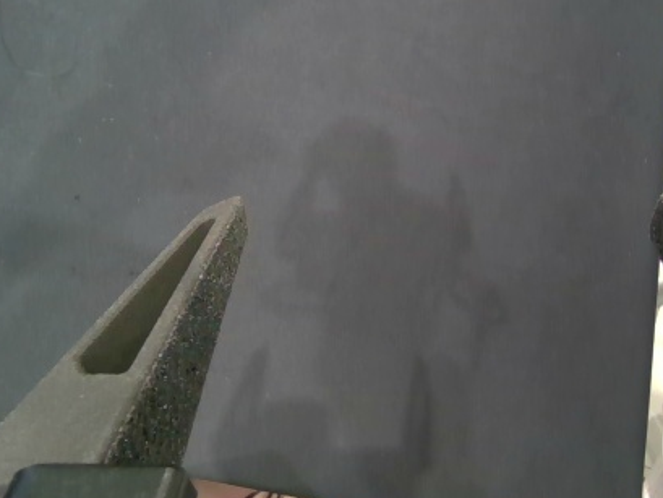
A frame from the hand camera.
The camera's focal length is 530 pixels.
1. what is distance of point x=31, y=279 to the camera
337 millimeters
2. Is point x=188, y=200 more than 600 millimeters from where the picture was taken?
nope
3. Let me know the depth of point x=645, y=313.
366 millimeters
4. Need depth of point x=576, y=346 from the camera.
356 millimeters
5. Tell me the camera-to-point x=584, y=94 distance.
402 millimeters
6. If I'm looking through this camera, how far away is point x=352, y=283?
353 millimeters
